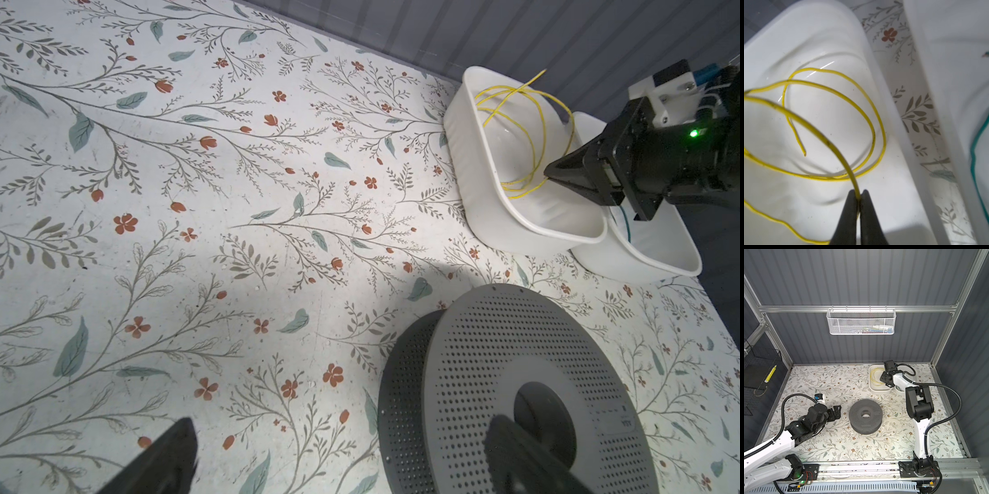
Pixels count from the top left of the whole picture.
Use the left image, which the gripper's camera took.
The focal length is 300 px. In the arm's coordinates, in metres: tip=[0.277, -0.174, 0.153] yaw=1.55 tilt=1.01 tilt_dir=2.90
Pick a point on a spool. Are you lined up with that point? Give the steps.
Spool: at (493, 347)
Going straight down, the gripper lands at: (272, 439)
Error right in the image ≈ 0.145 m
Error up in the image ≈ 0.055 m
Image right, in the arm's axes = (cos(yaw), sin(yaw)) = (cos(1.55), sin(1.55)) = (0.021, 1.000)
Image up, in the arm's axes = (-sin(yaw), cos(yaw)) = (-1.000, 0.021)
Move = error right * image right + error up * image up = 0.145 * (0.021, 1.000) + 0.055 * (-1.000, 0.021) = (-0.052, 0.146) m
Target = tip + move = (0.277, -0.174) + (-0.052, 0.146) = (0.225, -0.028) m
Length of the move = sqrt((-0.052)^2 + 0.146^2) = 0.155 m
Lined up (within 0.02 m)? 0.155 >= 0.02, so no
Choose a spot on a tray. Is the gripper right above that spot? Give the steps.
Tray: at (484, 197)
Going straight down, the gripper lands at: (272, 439)
Error right in the image ≈ 0.200 m
Error up in the image ≈ 0.215 m
Image right, in the arm's axes = (cos(yaw), sin(yaw)) = (cos(1.55), sin(1.55)) = (0.021, 1.000)
Image up, in the arm's axes = (-sin(yaw), cos(yaw)) = (-1.000, 0.021)
Move = error right * image right + error up * image up = 0.200 * (0.021, 1.000) + 0.215 * (-1.000, 0.021) = (-0.211, 0.205) m
Target = tip + move = (0.277, -0.174) + (-0.211, 0.205) = (0.066, 0.031) m
Length of the move = sqrt((-0.211)^2 + 0.205^2) = 0.294 m
Lined up (within 0.02 m)? 0.294 >= 0.02, so no
